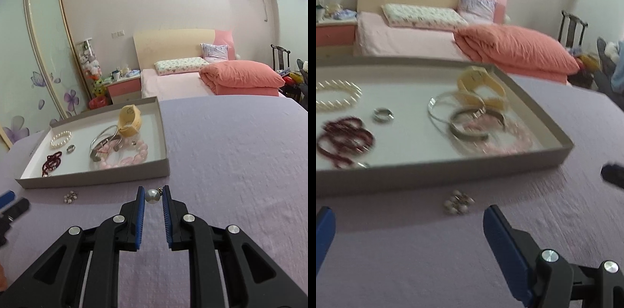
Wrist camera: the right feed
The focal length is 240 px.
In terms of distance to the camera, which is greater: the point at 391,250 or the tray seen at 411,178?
The tray seen at 411,178
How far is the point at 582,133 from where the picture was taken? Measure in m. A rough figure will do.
0.39 metres
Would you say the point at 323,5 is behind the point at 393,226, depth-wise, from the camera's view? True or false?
True
